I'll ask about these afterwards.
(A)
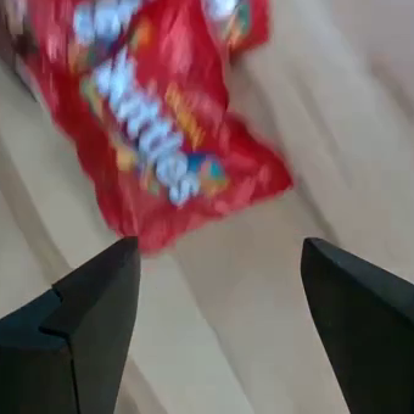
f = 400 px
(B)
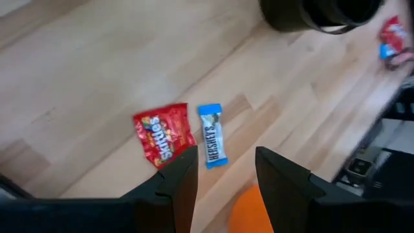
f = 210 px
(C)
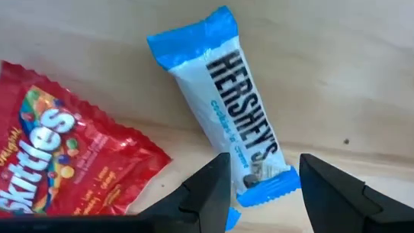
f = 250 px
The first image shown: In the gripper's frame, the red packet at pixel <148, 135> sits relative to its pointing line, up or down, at 1 inch up.
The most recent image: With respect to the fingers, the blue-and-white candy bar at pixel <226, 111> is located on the left.
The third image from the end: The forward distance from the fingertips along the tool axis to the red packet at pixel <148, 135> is 1 inch.
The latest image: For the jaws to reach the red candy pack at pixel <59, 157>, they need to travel 3 inches left, 0 inches up and 0 inches back.
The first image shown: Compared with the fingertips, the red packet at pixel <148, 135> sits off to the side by 1 inch left.
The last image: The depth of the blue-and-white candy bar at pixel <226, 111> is 4 inches.
